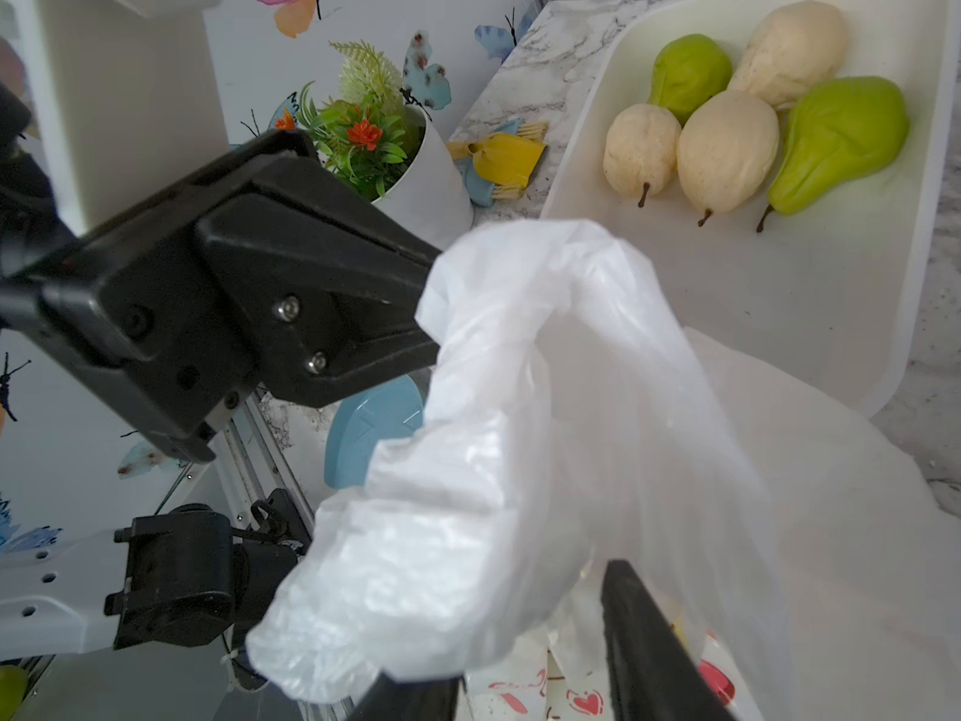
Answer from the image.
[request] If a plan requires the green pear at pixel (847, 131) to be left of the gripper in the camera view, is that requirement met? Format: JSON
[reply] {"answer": "no"}
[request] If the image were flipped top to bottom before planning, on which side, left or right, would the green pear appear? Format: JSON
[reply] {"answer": "right"}
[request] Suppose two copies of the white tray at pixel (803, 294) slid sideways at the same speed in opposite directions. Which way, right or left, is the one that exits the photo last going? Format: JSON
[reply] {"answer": "left"}
